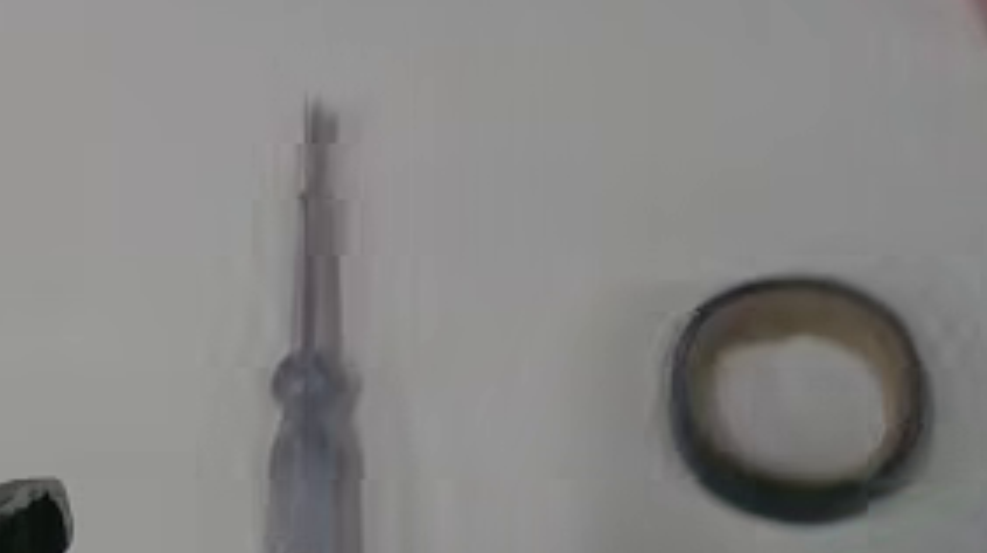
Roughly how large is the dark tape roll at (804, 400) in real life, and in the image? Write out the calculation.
Actual span ~ 4.1 cm
Endpoints: (670, 400), (925, 400)
Span in pixels = 925 - 670 = 255 px
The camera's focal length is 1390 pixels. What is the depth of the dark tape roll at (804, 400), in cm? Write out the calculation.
Depth = focal length * actual span / span in pixels = 1390 * 4.1 / 255 = 22.3 cm
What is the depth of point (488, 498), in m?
0.231
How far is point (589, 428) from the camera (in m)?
0.235
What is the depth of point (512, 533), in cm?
22.8
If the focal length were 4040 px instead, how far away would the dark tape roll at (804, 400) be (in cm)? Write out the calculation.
Depth = focal length * actual span / span in pixels = 4040 * 4.1 / 255 = 65.0 cm
